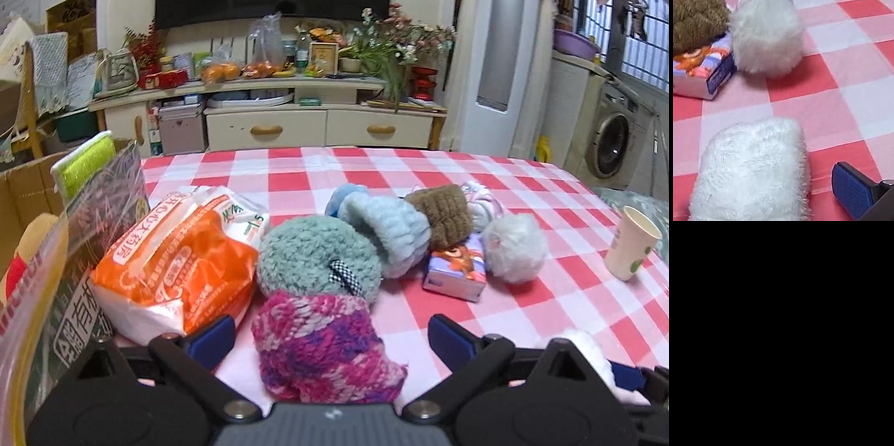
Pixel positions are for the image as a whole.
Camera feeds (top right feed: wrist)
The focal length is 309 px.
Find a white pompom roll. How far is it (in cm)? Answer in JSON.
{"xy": [767, 38], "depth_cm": 21.0}
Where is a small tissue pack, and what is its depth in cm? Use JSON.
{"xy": [702, 73], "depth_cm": 22.7}
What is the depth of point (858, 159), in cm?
16.6
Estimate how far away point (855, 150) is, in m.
0.17
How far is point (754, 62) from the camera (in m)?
0.22
